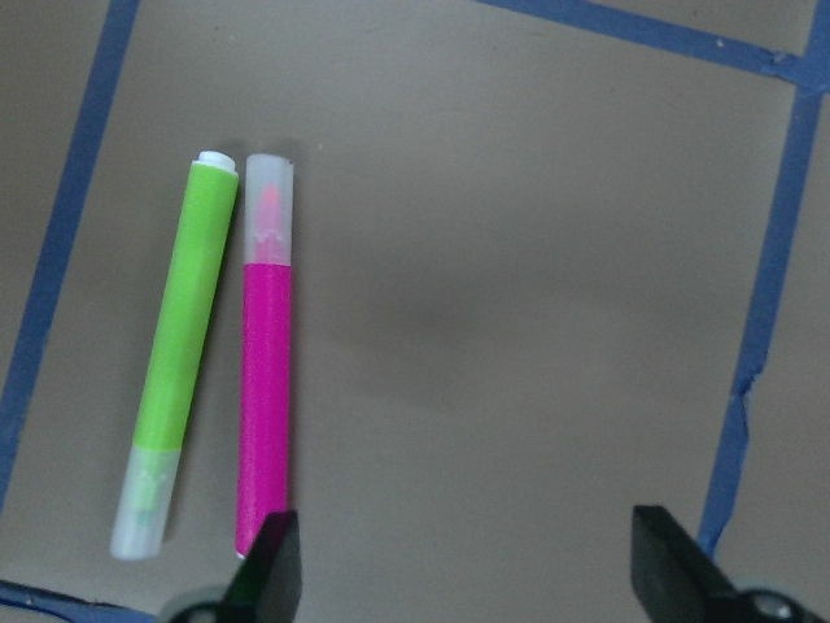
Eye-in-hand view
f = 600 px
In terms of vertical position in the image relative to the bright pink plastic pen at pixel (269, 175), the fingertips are further down.
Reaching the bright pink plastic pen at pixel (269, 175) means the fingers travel 2 inches to the left, 4 inches up and 2 inches forward.
